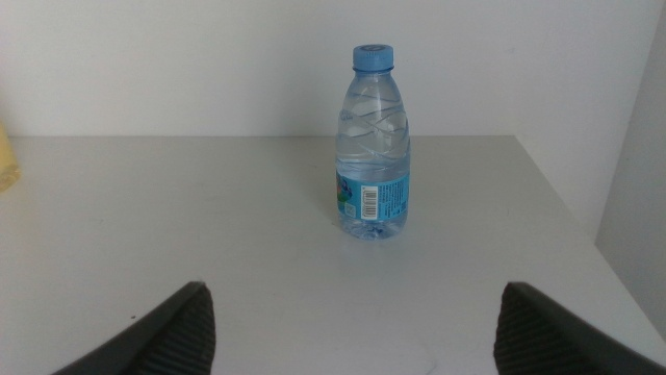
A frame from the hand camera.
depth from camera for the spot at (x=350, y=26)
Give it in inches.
21.9 in
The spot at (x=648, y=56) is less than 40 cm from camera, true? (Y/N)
N
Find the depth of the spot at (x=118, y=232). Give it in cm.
44.4 cm
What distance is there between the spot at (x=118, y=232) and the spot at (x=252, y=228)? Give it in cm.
12.6 cm
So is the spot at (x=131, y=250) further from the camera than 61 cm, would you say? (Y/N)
N
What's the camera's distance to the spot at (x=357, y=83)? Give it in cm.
35.8 cm
